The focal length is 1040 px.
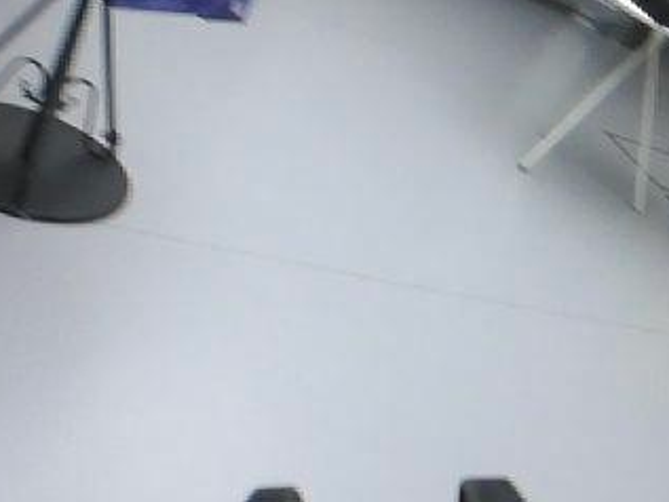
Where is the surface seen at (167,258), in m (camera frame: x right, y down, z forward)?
(-0.416, 0.019, 2.626)

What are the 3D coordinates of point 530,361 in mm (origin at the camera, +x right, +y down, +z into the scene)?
(574, 325, 3025)

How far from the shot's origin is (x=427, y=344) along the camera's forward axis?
111.65 inches

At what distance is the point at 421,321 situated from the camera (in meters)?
2.933

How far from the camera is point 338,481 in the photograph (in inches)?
85.43

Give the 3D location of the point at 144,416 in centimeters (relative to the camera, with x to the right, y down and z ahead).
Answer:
(-37.6, 32.9, 207.4)

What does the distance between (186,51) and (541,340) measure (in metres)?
1.708

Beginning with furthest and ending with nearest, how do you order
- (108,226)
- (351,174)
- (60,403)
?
(351,174), (108,226), (60,403)

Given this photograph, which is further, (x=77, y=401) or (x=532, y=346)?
(x=532, y=346)

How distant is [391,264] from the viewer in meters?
3.145

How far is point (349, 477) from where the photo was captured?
2.198 meters

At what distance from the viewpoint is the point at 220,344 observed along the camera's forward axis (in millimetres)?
2405

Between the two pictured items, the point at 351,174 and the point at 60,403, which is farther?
the point at 351,174

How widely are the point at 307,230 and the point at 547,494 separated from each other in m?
1.068

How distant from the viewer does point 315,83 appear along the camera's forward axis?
13.824 feet

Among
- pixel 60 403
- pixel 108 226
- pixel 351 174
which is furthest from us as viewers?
pixel 351 174

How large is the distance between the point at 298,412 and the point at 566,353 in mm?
1161

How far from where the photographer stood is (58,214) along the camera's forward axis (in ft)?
8.288

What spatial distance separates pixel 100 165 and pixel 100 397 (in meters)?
0.925

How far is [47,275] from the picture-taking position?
2346 mm

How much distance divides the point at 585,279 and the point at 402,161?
2.635 ft

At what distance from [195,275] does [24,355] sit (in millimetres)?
611
